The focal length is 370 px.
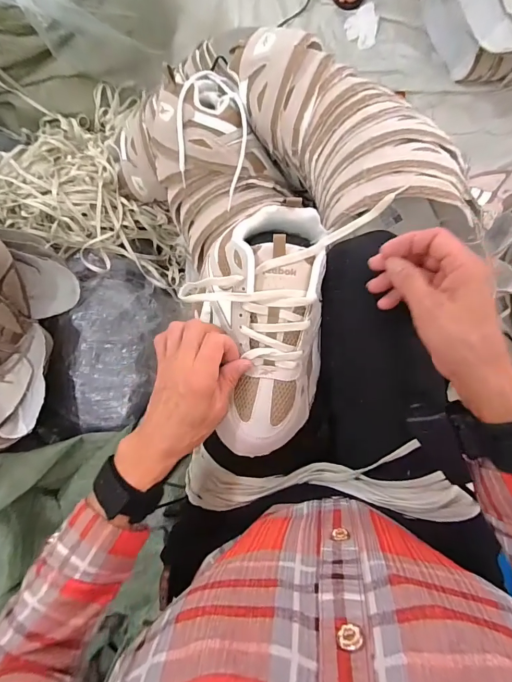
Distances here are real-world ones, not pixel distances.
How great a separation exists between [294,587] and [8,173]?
86.2cm

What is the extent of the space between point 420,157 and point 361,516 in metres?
0.332

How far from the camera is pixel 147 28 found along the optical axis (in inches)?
31.18

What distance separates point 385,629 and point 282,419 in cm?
18.4

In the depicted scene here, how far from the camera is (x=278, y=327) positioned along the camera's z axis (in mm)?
340

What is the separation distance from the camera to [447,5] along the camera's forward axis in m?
0.750

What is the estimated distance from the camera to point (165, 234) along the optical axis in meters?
0.810

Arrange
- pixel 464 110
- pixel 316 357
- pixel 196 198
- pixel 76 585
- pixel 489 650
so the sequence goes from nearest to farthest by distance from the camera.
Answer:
1. pixel 489 650
2. pixel 76 585
3. pixel 316 357
4. pixel 196 198
5. pixel 464 110

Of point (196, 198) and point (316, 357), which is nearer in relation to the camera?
point (316, 357)

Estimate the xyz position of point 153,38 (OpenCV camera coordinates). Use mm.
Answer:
(-234, -693, 807)

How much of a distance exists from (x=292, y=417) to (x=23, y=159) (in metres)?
0.775

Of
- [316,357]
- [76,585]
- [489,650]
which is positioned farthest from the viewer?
[316,357]

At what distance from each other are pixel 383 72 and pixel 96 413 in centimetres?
92.5

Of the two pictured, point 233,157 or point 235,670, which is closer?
point 235,670

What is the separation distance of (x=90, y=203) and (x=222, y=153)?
40.7 centimetres

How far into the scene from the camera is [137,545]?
0.336 m

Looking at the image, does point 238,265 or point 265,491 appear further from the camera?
point 265,491

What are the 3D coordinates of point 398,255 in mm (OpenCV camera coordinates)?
(114, -70, 287)

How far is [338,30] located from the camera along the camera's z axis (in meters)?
0.805

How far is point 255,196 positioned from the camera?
472 millimetres

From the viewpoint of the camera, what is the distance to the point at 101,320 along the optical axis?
2.271 feet

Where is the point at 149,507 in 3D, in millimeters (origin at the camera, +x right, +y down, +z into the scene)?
(-91, 142, 327)

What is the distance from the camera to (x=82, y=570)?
0.965 feet
